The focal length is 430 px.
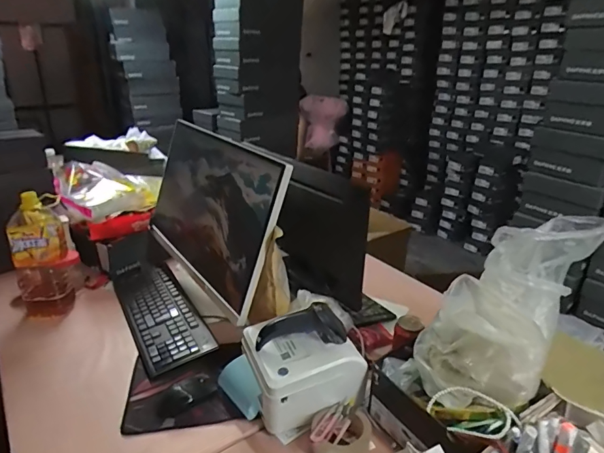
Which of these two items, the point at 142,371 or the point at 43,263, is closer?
the point at 142,371

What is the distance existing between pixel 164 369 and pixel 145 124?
72.98 inches

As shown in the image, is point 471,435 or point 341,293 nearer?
point 471,435

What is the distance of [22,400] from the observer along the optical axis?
2.580ft

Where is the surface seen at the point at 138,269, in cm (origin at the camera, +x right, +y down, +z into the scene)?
(-44.3, 11.7, 115.2)

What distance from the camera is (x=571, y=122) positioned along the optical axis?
0.865 meters

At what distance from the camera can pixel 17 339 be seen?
0.925 m

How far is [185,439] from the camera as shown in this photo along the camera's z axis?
72.5 cm

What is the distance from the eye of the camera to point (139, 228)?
3.813 ft

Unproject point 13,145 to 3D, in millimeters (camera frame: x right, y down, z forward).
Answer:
(-806, -227, 1188)

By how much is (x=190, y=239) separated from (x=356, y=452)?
631 mm

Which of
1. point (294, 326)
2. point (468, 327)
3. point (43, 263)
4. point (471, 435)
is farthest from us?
point (43, 263)

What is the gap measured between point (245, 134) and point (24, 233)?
0.898 metres

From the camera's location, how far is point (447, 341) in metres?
0.722

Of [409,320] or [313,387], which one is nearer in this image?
[313,387]

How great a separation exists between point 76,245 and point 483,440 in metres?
1.061

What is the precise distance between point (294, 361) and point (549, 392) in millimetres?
418

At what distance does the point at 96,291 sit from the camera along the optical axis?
111.8cm

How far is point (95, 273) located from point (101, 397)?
43.2 centimetres

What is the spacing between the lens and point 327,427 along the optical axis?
2.362 ft

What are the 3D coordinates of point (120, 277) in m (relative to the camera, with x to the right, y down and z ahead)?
(-0.487, 0.136, 1.143)

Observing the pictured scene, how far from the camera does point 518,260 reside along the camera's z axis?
0.724 m

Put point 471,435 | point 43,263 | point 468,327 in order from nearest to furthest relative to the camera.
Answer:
point 471,435 → point 468,327 → point 43,263
